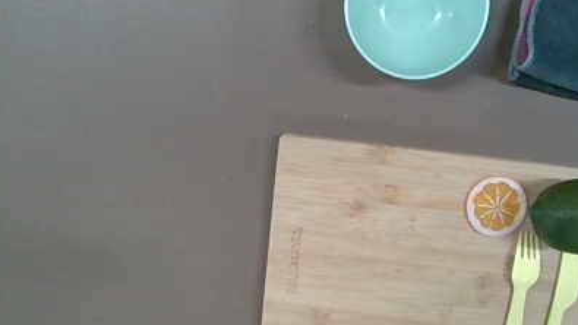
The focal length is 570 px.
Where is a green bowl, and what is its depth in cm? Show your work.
Pixel: (417, 0)
Opposite edges: (344, 4), (488, 4)
Span in pixels = 488 - 344 = 144 px
Actual span ~ 11.9 cm
Depth = focal length * actual span / span in pixels = 570 * 11.9 / 144 = 47.1 cm
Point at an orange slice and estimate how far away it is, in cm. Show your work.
Pixel: (495, 205)
Opposite edges: (468, 213), (526, 198)
Span in pixels = sqrt((526 - 468)**2 + (213 - 198)**2) = 60 px
Actual span ~ 5.6 cm
Depth = focal length * actual span / span in pixels = 570 * 5.6 / 60 = 53.2 cm
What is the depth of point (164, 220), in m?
0.57
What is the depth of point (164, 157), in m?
0.56
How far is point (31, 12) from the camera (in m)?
0.54
